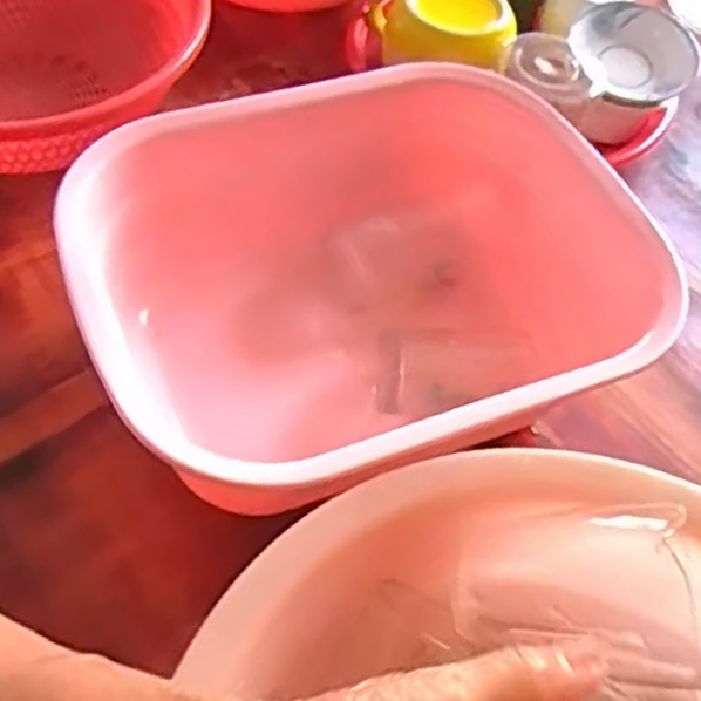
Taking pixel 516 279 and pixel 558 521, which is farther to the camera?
pixel 516 279

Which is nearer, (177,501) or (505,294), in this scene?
(177,501)

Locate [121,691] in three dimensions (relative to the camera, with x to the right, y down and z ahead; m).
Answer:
(-0.072, 0.105, 0.280)

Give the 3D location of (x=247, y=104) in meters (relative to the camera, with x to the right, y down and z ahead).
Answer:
(-0.060, -0.145, 0.510)

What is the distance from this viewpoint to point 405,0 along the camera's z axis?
2.098 ft

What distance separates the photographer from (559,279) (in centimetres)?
57.4

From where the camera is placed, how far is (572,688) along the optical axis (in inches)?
11.20

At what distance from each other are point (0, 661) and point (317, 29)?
0.593 m

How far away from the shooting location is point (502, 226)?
57.4cm

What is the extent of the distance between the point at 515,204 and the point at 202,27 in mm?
237

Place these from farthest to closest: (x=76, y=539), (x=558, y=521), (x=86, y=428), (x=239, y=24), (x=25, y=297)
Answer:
(x=239, y=24) → (x=25, y=297) → (x=86, y=428) → (x=76, y=539) → (x=558, y=521)

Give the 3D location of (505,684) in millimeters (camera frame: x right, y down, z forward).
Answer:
(46, 100, 284)

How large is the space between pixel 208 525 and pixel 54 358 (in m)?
0.144

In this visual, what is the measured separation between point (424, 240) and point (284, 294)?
96 mm

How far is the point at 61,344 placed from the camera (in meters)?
0.528

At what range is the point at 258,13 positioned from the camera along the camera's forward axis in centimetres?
71.5

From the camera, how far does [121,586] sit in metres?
0.450

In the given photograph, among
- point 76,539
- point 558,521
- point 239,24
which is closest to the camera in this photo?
point 558,521

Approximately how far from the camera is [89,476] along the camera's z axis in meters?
0.487

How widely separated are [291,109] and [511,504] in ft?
0.859

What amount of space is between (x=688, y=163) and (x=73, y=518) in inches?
20.85

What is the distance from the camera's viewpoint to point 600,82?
622mm

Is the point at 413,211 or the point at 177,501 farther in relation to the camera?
the point at 413,211
